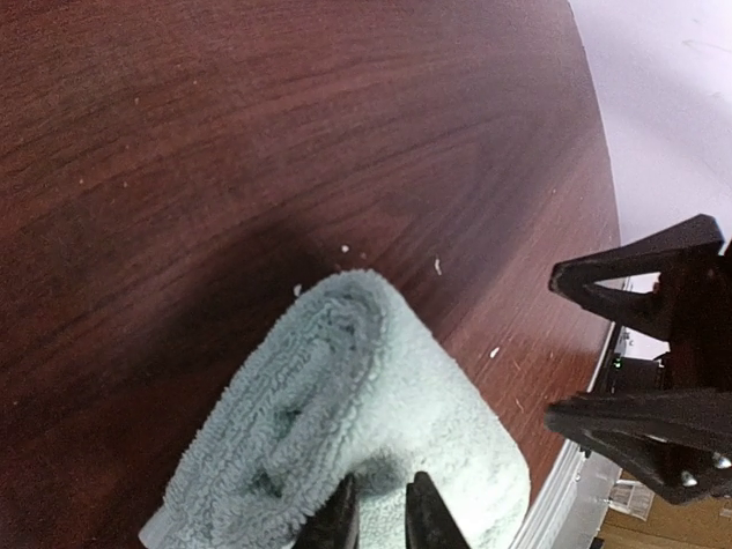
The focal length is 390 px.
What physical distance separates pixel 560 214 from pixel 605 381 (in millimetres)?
242

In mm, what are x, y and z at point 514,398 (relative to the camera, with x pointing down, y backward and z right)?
(74, -215, 89)

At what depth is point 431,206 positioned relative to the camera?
0.15 m

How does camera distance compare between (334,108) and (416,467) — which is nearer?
(416,467)

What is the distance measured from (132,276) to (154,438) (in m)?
0.04

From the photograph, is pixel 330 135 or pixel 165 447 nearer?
pixel 165 447

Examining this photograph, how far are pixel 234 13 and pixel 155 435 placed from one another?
0.12m

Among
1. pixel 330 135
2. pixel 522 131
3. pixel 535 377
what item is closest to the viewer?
pixel 330 135

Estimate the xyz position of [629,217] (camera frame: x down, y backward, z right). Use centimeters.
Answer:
(-8.5, -46.9, 37.9)

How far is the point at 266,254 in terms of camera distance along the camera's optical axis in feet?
0.34

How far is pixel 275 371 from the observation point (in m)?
0.09

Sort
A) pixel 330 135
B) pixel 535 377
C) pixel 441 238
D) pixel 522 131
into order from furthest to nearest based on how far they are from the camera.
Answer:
1. pixel 535 377
2. pixel 522 131
3. pixel 441 238
4. pixel 330 135

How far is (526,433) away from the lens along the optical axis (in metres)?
0.23

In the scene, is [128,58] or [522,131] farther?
[522,131]

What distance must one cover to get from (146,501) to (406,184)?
0.13 meters

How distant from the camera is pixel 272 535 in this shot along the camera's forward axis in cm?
6.4

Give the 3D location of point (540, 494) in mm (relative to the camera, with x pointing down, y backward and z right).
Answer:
(188, -274, 149)

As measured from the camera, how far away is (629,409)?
3.64 inches

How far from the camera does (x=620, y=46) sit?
0.34 m

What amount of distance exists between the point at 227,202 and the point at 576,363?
0.33 m

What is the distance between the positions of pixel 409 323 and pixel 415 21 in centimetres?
13.3

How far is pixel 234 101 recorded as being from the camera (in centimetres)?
9.4

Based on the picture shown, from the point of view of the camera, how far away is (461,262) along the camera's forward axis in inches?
6.61
